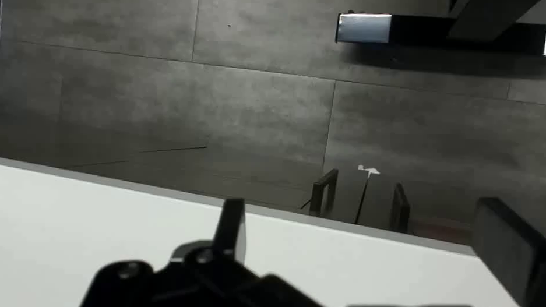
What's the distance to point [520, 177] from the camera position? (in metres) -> ~1.3 m
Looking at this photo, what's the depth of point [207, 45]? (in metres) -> ~1.6 m
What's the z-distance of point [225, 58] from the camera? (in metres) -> ~1.5 m
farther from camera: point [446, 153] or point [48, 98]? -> Point [48, 98]
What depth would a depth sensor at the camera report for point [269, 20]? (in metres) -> ~1.5 m
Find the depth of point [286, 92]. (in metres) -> ~1.5 m
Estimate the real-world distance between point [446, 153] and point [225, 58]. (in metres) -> ~0.8 m
